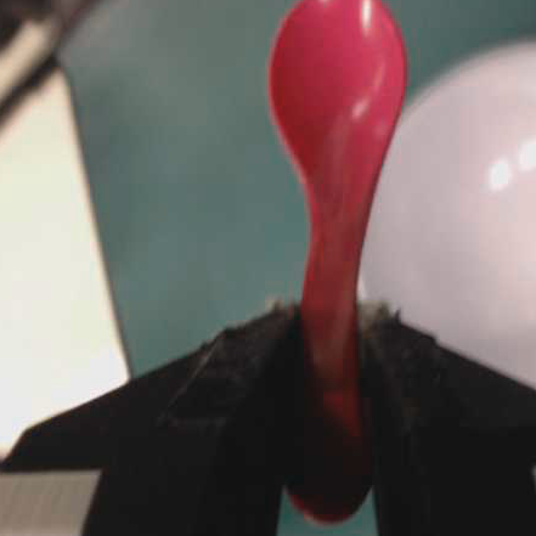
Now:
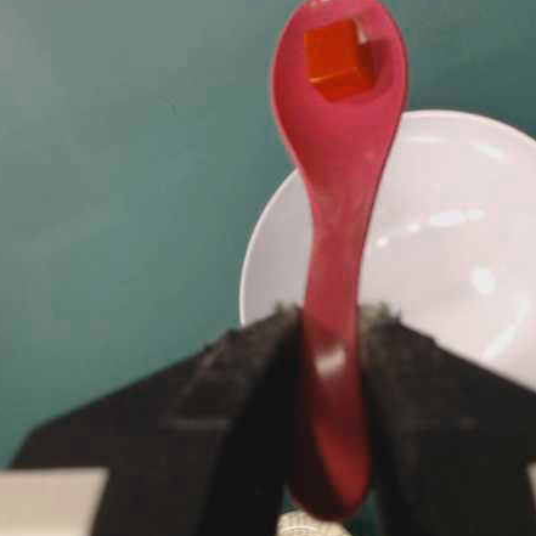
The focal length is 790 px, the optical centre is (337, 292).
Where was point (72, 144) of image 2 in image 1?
[241, 160]
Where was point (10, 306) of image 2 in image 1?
[216, 311]
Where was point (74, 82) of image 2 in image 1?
[236, 105]
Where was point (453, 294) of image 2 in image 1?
out of view
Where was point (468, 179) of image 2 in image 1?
out of view
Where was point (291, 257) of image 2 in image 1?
[412, 224]
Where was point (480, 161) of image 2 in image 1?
out of view
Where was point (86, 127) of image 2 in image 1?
[250, 142]
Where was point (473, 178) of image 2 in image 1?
out of view
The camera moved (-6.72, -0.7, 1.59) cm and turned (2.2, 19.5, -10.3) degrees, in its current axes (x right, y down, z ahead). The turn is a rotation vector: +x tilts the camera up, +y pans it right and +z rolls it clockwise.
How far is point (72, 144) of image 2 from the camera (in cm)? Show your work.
Same point in image 1: (241, 160)
Lens distortion: small
Without the rotation = (241, 160) rotated by (-2.2, -19.5, 10.3) degrees = (-26, 137)
Disparity in x = -26 - 72 = -98 px
Pixels from centre = -26 - 337 = -363 px
Depth = (focal length * move right - pixels from centre * move ahead) / disparity = (790 * (-6.72) - (-363) * 1.59) / (-98) = (-5308.8 - (-577.17)) / (-98) = -4731.63 / (-98) = 48.3 cm
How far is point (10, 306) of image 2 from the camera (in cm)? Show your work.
Same point in image 1: (216, 311)
Lens distortion: small
Without the rotation = (216, 311) rotated by (-2.2, -19.5, 10.3) degrees = (-90, 295)
Disparity in x = -90 - 10 = -100 px
Pixels from centre = -90 - 337 = -427 px
Depth = (focal length * move right - pixels from centre * move ahead) / disparity = (790 * (-6.72) - (-427) * 1.59) / (-100) = (-5308.8 - (-678.93)) / (-100) = -4629.87 / (-100) = 46.3 cm
